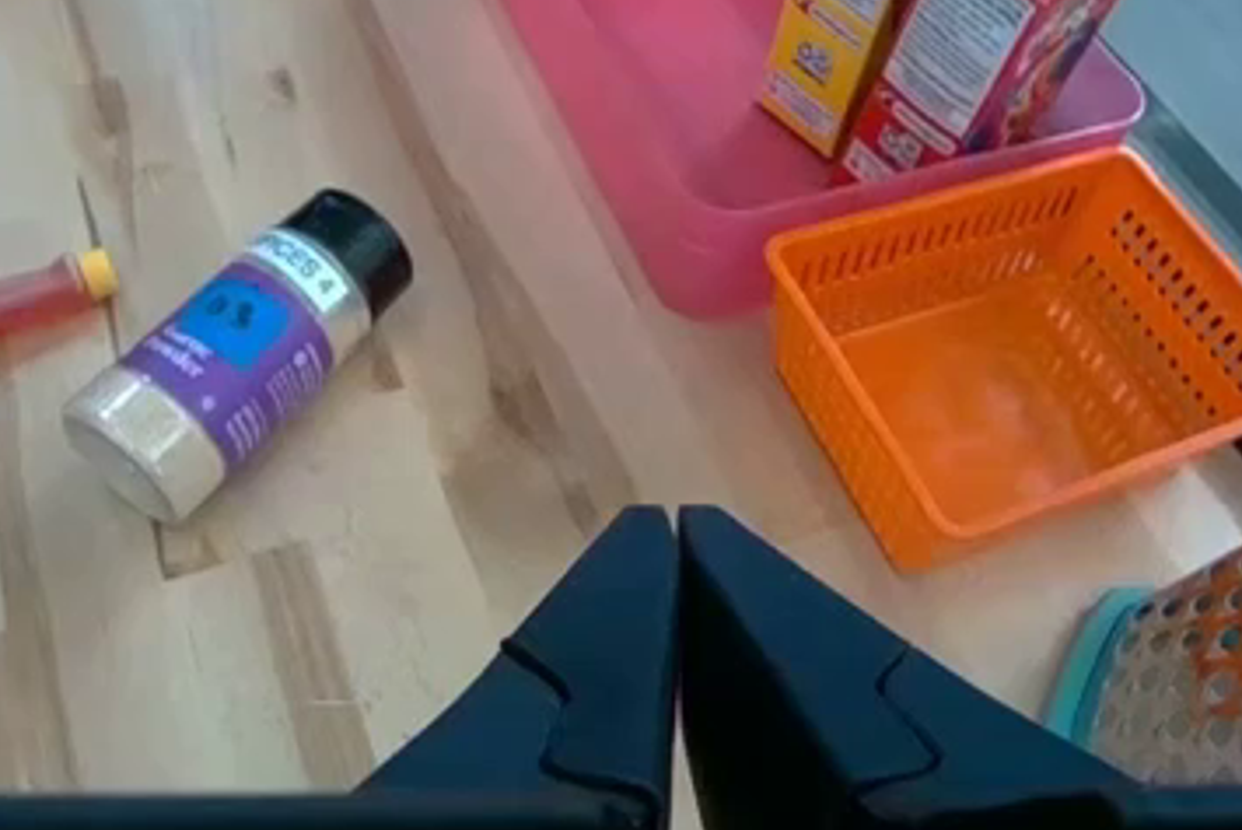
**is the purple-labelled jar less than 70 mm across
(Y/N)**
Y

**Should the purple-labelled jar be moved right or left so that it lands in the horizontal middle of the photo?**
right

**Camera directions only: what left/right, up/down and forward/back move takes the purple-labelled jar at column 180, row 415 to the orange basket at column 1033, row 344?**
right 281 mm; up 22 mm; forward 104 mm

